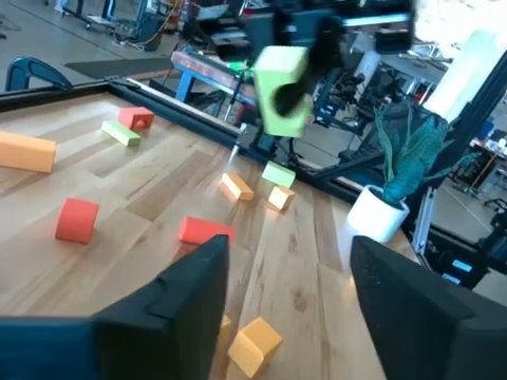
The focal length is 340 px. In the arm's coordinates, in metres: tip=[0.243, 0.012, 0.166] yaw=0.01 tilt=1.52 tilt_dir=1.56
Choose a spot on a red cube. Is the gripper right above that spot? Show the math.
Red cube: at (78, 210)
Spot straight below the gripper: below the picture
Error right in the picture ~ -0.142 m
Error up in the picture ~ 0.202 m
Picture right, in the arm's axes = (cos(yaw), sin(yaw)) = (cos(0.01), sin(0.01)) = (1.000, 0.010)
Picture up, in the arm's axes = (-sin(yaw), cos(yaw)) = (-0.010, 1.000)
Move = error right * picture right + error up * picture up = -0.142 * (1.000, 0.010) + 0.202 * (-0.010, 1.000) = (-0.144, 0.201) m
New position = tip + move = (0.243, 0.012) + (-0.144, 0.201) = (0.099, 0.213) m
Distance to move = sqrt((-0.144)**2 + 0.201**2) = 0.247 m
Lined up (within 0.02 m)? 0.247 >= 0.02, so no
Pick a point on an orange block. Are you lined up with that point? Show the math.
Orange block: at (20, 152)
Spot straight below the gripper: below the picture
Error right in the picture ~ -0.245 m
Error up in the picture ~ 0.276 m
Picture right, in the arm's axes = (cos(yaw), sin(yaw)) = (cos(0.01), sin(0.01)) = (1.000, 0.010)
Picture up, in the arm's axes = (-sin(yaw), cos(yaw)) = (-0.010, 1.000)
Move = error right * picture right + error up * picture up = -0.245 * (1.000, 0.010) + 0.276 * (-0.010, 1.000) = (-0.248, 0.274) m
New position = tip + move = (0.243, 0.012) + (-0.248, 0.274) = (-0.005, 0.286) m
Distance to move = sqrt((-0.248)**2 + 0.274**2) = 0.370 m
Lined up (within 0.02 m)? 0.370 >= 0.02, so no
